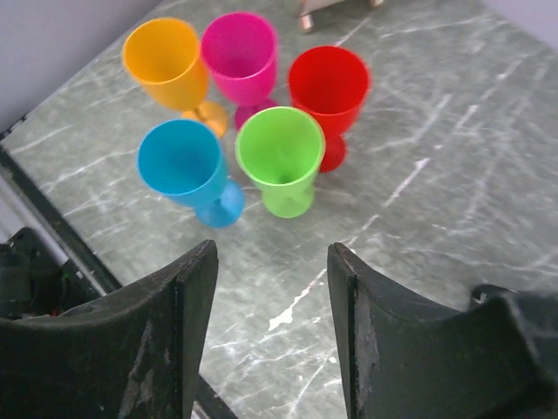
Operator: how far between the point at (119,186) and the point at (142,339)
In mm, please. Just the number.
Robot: 497
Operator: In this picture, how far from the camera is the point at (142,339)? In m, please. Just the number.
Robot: 0.066
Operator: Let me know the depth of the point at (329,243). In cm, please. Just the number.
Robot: 47.3
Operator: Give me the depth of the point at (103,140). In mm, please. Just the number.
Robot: 528
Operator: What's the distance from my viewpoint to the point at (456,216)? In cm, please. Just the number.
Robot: 47.3
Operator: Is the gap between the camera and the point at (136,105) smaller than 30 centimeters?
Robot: No
